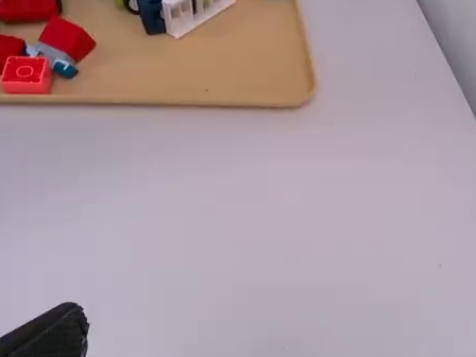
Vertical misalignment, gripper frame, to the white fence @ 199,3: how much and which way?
41 millimetres up

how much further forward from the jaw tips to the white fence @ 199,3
approx. 406 millimetres

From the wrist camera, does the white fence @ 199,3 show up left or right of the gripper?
left

